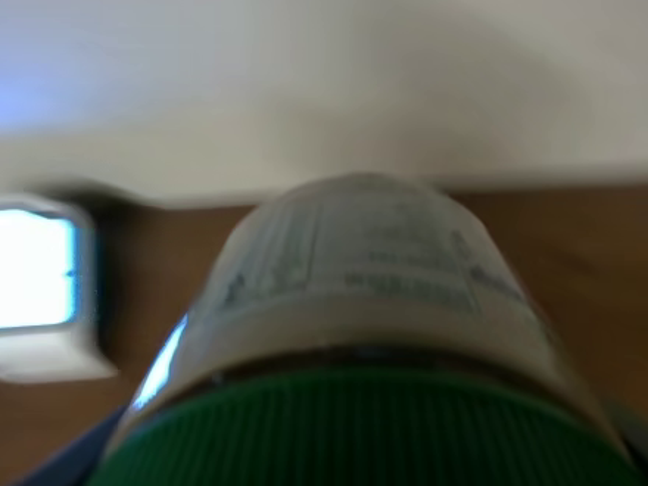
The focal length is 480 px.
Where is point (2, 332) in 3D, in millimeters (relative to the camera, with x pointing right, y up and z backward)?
(-219, -61, -337)

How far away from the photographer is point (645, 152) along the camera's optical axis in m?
0.389

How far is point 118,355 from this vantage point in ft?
1.294

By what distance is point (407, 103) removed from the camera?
1.015 feet

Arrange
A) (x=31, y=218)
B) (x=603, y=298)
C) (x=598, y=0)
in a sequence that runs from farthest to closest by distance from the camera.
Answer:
(x=603, y=298) → (x=31, y=218) → (x=598, y=0)

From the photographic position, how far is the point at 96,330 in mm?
388

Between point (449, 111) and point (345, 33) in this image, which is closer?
point (345, 33)

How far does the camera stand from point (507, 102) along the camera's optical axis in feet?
1.034

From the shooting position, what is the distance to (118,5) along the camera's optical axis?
0.234 metres

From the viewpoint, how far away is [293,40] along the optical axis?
0.843ft

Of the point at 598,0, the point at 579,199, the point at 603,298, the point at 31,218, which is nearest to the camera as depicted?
the point at 598,0

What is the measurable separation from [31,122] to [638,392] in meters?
0.474

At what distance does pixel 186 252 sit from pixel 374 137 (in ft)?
0.645

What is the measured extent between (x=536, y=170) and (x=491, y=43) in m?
0.173

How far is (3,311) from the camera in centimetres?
33.9

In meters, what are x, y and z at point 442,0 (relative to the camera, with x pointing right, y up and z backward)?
(0.061, 0.124, -0.238)

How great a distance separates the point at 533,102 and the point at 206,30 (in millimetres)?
216

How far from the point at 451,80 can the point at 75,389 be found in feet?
1.186

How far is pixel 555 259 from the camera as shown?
0.404m

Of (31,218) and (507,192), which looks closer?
(31,218)

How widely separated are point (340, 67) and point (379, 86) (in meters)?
0.030

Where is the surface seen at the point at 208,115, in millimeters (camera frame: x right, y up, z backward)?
(-74, 82, -310)
